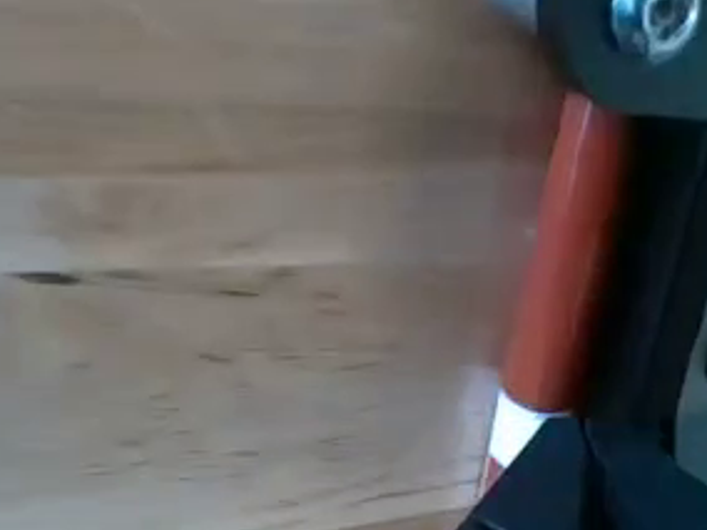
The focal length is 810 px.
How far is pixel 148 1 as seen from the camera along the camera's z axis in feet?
0.300

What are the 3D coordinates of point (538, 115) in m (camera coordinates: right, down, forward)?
(0.026, -0.021, 0.111)

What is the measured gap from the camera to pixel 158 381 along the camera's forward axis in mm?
111

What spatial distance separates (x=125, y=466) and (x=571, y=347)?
6.3 cm

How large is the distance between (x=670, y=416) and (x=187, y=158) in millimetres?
68

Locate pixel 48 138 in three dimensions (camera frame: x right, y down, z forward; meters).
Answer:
(-0.032, -0.013, 0.095)

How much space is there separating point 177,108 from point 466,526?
5.6 cm

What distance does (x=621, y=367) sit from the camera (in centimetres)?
10.6

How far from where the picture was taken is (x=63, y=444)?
0.111 m

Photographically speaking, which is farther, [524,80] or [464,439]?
[464,439]

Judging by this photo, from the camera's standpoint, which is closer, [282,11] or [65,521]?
[282,11]

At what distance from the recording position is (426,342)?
0.121 m

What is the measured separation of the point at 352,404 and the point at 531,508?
0.051 m

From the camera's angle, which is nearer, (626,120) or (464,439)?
(626,120)

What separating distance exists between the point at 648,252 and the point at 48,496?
8.5 centimetres

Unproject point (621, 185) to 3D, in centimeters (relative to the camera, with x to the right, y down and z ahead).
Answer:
(3.4, -1.0, 10.0)

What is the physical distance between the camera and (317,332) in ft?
0.377

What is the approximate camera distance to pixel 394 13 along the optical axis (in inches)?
3.90

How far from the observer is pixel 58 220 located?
9.9 centimetres

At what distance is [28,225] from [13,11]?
0.075ft

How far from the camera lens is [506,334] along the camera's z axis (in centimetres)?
12.5
